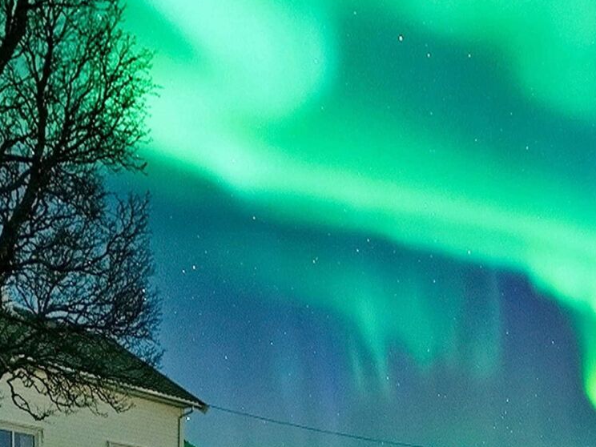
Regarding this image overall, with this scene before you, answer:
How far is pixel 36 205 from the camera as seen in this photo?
16697 millimetres

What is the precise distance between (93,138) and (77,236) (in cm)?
176

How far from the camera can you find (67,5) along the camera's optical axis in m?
17.1

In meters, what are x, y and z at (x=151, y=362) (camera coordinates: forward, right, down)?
(17.81, -2.77, 2.64)

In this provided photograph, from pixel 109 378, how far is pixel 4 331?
2.98 metres

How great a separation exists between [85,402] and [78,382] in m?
1.10

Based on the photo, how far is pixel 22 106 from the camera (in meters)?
16.9

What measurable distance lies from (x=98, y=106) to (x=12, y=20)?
6.81ft

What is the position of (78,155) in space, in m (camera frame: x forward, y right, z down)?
(16.78, -3.88, -1.19)

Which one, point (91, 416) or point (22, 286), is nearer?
point (22, 286)

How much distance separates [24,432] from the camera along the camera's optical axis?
2481 centimetres

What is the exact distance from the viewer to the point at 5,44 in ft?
55.1

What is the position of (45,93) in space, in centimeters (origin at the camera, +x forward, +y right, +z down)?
(1675, -443, -227)

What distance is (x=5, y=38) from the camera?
1683 cm

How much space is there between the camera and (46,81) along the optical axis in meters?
16.8

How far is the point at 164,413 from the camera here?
30334mm

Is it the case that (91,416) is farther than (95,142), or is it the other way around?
(91,416)

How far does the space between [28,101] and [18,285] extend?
3285 mm

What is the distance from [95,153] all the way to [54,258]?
78.5 inches

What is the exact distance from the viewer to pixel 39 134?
648 inches
